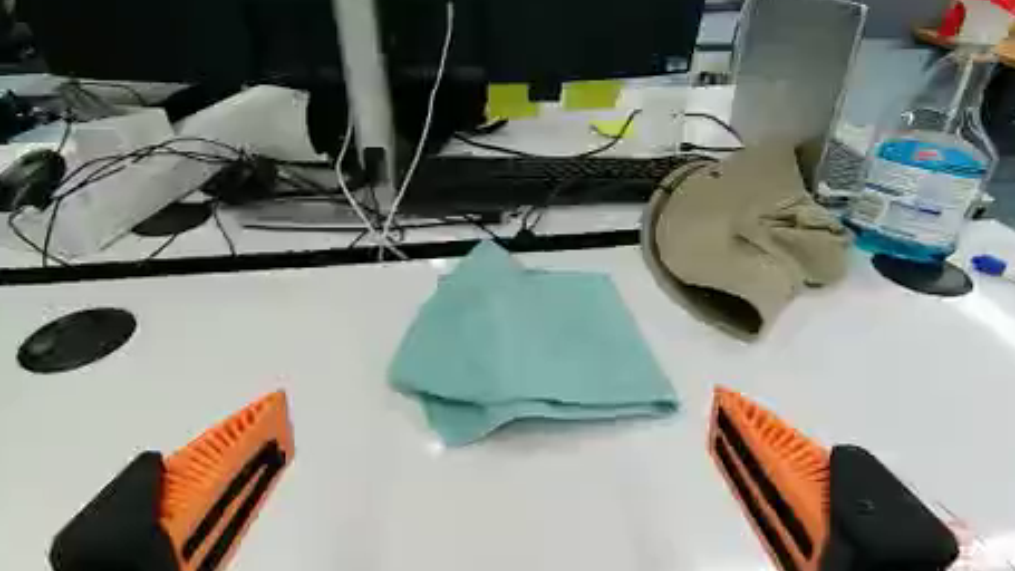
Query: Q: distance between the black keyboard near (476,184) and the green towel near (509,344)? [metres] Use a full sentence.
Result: The green towel near (509,344) lies at a distance from the black keyboard near (476,184) of about 0.303 metres.
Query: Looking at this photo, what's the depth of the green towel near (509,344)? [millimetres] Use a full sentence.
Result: In this image, the depth of the green towel near (509,344) is roughly 408 millimetres.
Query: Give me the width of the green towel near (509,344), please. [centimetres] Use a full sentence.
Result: The green towel near (509,344) is roughly 20.7 centimetres across.
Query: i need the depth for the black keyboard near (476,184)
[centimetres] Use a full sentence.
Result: The black keyboard near (476,184) sits 65.6 centimetres from the camera.
